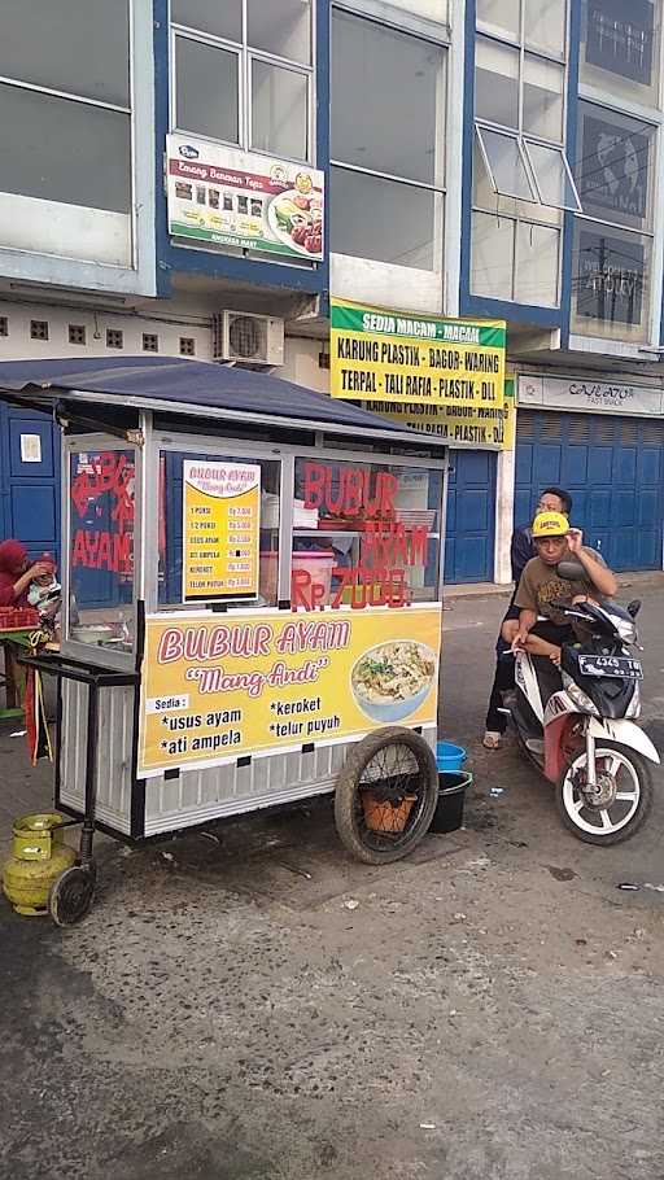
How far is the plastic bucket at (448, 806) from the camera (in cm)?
458.2
